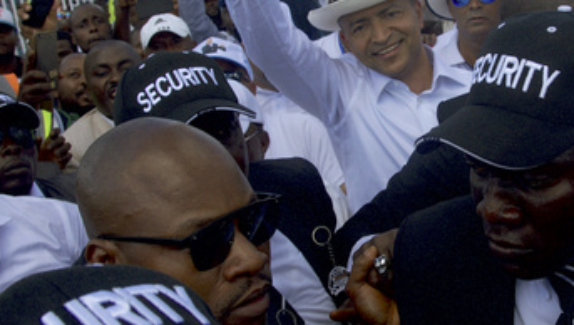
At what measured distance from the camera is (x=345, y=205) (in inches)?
143

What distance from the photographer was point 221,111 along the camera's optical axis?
8.65ft

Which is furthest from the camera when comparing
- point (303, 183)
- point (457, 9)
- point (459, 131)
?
point (457, 9)

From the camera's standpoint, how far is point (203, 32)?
6734 millimetres

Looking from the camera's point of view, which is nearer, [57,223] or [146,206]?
[146,206]

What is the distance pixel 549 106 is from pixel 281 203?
116cm

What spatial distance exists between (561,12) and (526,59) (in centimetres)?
15

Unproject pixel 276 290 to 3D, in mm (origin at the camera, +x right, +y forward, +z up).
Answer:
(-21, 2183, -362)

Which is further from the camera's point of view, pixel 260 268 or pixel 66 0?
pixel 66 0

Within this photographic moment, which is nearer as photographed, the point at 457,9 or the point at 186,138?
the point at 186,138

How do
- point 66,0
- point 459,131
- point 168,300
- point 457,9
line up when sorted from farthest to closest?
point 66,0
point 457,9
point 459,131
point 168,300

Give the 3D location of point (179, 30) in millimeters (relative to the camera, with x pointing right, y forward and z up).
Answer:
(-752, 5428, 948)

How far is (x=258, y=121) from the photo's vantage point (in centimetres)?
330

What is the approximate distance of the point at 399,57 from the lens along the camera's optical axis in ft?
10.7

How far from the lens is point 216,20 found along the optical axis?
8645mm

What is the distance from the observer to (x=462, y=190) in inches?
88.6

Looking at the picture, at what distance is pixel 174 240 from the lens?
1646mm

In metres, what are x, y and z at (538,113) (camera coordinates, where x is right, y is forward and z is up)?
(0.53, 1.49, 0.10)

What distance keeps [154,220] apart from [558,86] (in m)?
0.91

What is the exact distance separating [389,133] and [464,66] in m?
1.00

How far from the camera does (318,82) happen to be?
3.19m

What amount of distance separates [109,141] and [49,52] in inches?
198

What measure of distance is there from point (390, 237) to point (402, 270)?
0.52 ft
